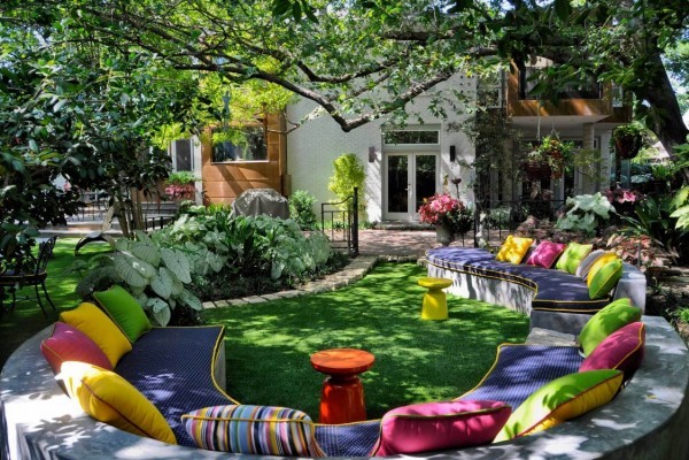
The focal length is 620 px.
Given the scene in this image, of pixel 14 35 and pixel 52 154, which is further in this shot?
pixel 14 35

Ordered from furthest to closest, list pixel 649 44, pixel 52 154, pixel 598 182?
pixel 598 182 → pixel 649 44 → pixel 52 154

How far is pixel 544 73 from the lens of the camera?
19.8 ft

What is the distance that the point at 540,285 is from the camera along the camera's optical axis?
23.3 feet

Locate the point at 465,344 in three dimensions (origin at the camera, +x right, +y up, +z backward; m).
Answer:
(1.27, -1.20, -6.55)

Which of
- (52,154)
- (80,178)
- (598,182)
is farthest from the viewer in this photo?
(598,182)

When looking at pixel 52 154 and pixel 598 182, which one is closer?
pixel 52 154

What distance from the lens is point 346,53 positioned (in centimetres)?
936

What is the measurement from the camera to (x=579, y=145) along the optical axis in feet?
69.5

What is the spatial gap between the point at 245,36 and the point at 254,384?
24.2 ft

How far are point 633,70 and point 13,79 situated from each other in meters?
5.37

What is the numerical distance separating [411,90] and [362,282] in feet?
11.1

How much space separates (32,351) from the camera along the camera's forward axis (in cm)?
397

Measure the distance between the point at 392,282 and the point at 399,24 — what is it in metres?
4.10

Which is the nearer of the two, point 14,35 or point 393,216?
point 14,35

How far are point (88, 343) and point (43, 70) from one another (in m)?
2.38

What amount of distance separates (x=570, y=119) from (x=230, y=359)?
14304 millimetres

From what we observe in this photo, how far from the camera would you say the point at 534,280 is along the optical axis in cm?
747

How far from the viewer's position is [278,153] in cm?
1959

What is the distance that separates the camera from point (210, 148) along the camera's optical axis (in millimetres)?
20094

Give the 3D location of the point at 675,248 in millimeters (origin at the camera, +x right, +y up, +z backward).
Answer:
(4884, -279, -9195)

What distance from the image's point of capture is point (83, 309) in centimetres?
427

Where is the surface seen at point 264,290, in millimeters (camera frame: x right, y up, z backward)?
(-1180, -891, -9219)
